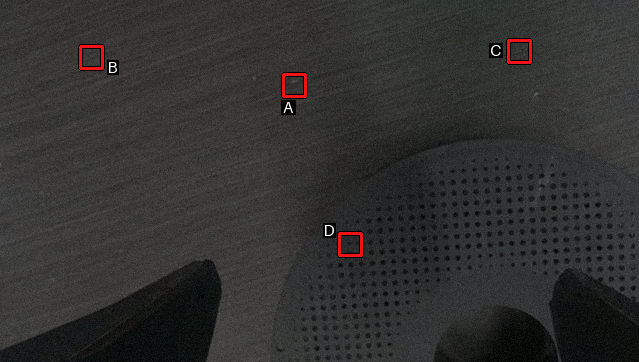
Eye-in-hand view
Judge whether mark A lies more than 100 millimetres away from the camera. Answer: yes
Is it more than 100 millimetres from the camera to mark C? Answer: yes
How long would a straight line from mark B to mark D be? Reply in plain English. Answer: distance from mark B to mark D is roughly 186 millimetres
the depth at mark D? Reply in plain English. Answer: Mark D has a depth from the camera of 247 millimetres.
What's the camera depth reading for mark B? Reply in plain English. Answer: The image puts mark B at a depth of 333 millimetres.
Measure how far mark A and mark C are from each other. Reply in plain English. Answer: A string stretched from mark A to mark C would measure 120 millimetres.
